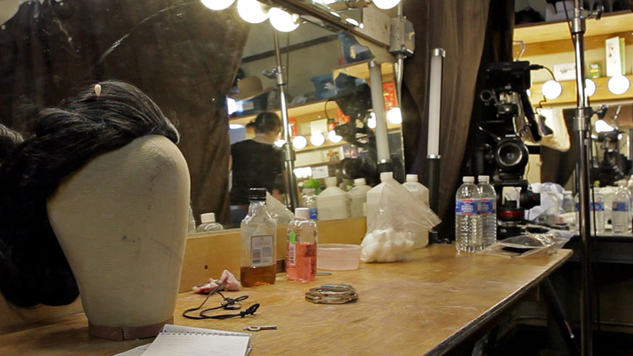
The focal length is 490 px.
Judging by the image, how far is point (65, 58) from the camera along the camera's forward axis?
2.79ft

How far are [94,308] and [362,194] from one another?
1.16m

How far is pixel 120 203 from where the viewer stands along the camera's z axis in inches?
22.0

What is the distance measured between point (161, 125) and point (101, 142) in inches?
3.4

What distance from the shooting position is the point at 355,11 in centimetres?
175

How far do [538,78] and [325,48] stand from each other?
2.06 metres

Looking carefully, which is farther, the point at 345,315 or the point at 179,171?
the point at 345,315

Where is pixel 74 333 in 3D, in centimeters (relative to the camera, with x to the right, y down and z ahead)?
(-33, 21, 64)

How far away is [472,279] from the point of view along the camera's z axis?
3.45 feet

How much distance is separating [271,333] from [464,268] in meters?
0.71

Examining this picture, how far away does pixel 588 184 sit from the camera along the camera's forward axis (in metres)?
1.70

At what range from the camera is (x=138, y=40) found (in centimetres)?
100

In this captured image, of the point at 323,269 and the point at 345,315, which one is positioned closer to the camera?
the point at 345,315

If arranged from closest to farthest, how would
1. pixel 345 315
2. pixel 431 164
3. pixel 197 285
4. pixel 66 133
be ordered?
pixel 66 133 → pixel 345 315 → pixel 197 285 → pixel 431 164

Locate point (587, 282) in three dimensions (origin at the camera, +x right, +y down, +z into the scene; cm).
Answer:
(91, 36, 169)

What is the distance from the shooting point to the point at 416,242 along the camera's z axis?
161 cm

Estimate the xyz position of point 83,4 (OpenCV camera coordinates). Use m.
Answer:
(-0.44, -0.33, 0.90)

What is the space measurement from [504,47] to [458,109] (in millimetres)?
642

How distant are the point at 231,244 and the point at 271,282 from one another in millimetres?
125

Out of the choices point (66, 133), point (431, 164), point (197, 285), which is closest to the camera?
point (66, 133)

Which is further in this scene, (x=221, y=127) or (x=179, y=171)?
(x=221, y=127)

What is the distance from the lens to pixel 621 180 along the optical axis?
2.97 meters

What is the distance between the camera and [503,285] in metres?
0.97
